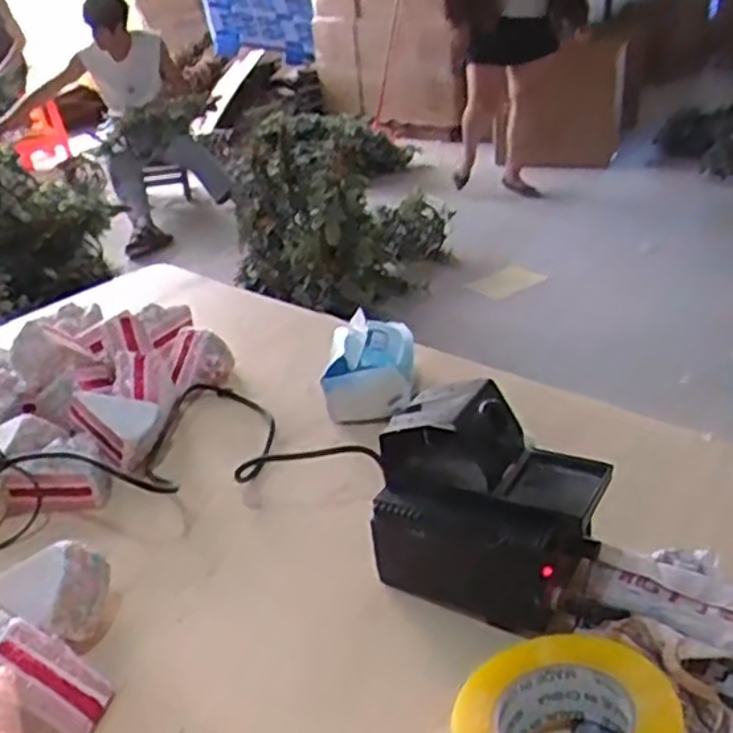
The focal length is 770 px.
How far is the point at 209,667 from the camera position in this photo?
600 mm

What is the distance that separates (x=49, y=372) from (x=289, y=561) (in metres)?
0.393

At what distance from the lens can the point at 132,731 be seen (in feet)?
1.905

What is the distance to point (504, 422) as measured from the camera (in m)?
0.566

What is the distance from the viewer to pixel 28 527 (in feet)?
2.351

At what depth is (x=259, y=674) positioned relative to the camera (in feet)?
1.941

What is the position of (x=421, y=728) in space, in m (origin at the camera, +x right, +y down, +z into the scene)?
(0.038, 0.252, 0.540)

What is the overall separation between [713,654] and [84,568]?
456 millimetres

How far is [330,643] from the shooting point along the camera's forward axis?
600 mm

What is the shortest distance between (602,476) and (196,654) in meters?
0.341

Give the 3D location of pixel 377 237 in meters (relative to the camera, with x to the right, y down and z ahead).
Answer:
(0.043, -0.492, 2.951)

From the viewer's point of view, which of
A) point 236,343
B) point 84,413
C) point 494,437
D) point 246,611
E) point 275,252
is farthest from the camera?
point 275,252

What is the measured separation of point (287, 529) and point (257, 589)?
0.266ft

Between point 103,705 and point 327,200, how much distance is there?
6.837ft

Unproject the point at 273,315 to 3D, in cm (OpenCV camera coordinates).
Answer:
(-13.6, -7.4, 112.7)

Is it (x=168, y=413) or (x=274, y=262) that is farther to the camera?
(x=274, y=262)

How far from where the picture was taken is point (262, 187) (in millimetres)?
2493

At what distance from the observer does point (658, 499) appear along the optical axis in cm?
72.2

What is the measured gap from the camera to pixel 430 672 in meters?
0.570

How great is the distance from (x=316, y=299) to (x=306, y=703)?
196.6cm

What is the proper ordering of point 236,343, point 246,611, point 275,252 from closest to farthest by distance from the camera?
point 246,611
point 236,343
point 275,252

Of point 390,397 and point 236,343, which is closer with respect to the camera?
point 390,397

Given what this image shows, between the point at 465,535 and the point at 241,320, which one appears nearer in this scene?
the point at 465,535
